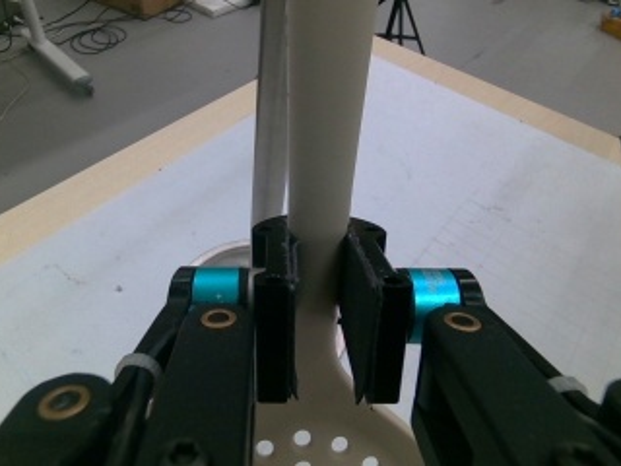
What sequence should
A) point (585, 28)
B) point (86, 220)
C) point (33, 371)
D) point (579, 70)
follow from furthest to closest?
point (585, 28)
point (579, 70)
point (86, 220)
point (33, 371)

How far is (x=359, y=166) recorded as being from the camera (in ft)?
1.59

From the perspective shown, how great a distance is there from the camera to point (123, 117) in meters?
1.49

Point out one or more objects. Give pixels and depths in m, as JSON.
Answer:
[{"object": "grey pole", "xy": [270, 117], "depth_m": 0.192}, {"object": "beige handle", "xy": [326, 175], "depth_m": 0.083}]

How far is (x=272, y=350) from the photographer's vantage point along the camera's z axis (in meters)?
0.08

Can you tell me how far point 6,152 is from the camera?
4.246 feet

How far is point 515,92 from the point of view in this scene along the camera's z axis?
6.627 ft

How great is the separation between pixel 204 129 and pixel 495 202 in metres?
0.34

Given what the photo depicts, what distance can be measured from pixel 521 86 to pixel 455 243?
197.8 centimetres

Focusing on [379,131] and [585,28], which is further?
[585,28]

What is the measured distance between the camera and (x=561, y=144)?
57.1cm

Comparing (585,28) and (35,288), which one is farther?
(585,28)

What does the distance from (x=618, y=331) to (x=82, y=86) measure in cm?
170.9

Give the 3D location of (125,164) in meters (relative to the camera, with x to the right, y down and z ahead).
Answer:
(-0.201, -0.075, 0.438)

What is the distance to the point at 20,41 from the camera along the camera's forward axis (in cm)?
172.3

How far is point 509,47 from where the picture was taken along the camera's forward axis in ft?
7.67

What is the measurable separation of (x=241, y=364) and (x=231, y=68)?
1924mm

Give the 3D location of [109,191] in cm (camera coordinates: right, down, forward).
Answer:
(-20.4, -4.2, 40.9)
